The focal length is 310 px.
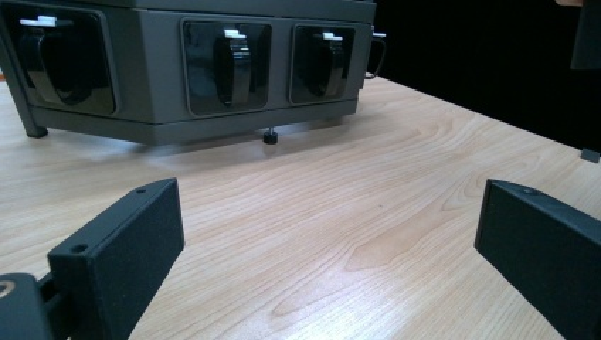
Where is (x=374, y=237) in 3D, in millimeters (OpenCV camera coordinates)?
(57, 51, 237)

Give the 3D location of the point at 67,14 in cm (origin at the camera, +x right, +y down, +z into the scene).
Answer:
(-18.2, -12.2, 23.9)

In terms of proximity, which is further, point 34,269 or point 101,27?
point 101,27

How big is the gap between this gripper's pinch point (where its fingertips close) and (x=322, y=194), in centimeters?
16.6

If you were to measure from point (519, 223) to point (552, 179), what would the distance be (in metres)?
0.375

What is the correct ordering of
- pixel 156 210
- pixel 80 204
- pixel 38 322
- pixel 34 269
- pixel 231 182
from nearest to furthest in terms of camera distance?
1. pixel 38 322
2. pixel 156 210
3. pixel 34 269
4. pixel 80 204
5. pixel 231 182

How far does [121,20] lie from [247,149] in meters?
0.160

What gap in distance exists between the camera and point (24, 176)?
0.817ft

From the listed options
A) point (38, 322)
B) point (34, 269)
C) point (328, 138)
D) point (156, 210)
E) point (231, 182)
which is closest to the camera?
point (38, 322)

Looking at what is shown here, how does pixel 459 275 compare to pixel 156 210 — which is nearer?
pixel 156 210

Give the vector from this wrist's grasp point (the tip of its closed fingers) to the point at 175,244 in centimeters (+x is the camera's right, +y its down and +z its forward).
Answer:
(-4.7, 1.4, -2.3)

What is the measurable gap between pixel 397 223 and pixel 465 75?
1113 millimetres

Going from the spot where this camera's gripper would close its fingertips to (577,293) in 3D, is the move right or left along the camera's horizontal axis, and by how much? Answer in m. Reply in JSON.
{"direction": "right", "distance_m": 0.051}

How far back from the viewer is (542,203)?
0.256 ft

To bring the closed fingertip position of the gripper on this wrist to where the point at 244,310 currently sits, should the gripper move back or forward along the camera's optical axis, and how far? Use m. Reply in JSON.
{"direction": "forward", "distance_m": 0.055}

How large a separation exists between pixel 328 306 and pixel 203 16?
241 mm

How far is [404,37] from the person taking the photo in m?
1.297

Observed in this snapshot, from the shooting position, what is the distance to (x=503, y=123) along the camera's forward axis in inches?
21.23

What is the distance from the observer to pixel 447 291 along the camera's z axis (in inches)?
7.79

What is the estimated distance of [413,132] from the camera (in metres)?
0.450

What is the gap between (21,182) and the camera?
0.242 meters

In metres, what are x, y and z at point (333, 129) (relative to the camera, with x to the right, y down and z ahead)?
(0.045, -0.056, 0.420)

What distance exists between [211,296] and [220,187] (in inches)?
4.46

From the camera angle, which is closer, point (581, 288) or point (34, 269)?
point (581, 288)

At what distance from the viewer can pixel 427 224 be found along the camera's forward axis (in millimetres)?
258

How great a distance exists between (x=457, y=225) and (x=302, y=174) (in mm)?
145

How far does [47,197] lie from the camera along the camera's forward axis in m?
0.230
